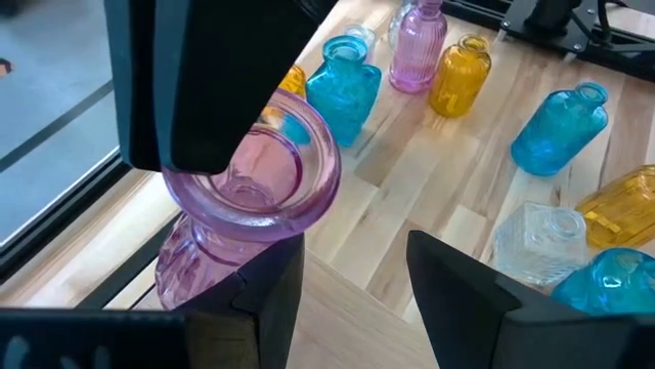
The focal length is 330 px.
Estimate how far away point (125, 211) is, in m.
0.39
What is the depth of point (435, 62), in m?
0.45
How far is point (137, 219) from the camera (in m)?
0.38
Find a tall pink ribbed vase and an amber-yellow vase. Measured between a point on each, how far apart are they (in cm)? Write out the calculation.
Tall pink ribbed vase: pixel (424, 26), depth ≈ 41.1 cm
Amber-yellow vase: pixel (465, 63), depth ≈ 40.3 cm
Gap in the image plane ≈ 6.8 cm
Depth gap = 41.1 − 40.3 = 0.8 cm
Distance = √(gap in the image plane² + depth gap²) = √(6.8² + 0.8²) = 6.8 cm
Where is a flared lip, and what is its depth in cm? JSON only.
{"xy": [262, 224], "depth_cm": 9.1}
